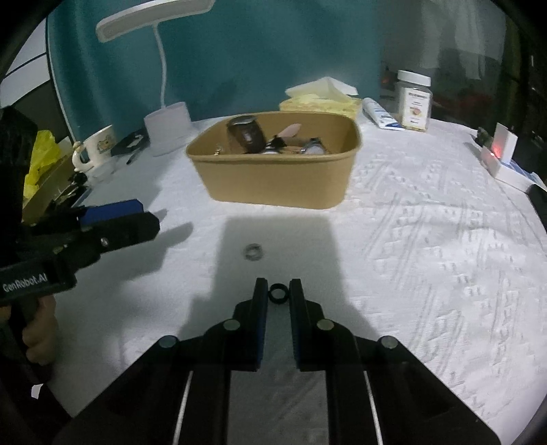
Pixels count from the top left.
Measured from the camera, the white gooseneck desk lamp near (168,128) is 33.8 centimetres away.
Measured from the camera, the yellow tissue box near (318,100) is 26.9 centimetres away.
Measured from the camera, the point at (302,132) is 23.5 centimetres away.
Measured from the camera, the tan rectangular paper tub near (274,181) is 16.9 centimetres away.
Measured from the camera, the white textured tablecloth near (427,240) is 14.0 centimetres away.
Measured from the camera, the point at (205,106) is 42.1 centimetres away.
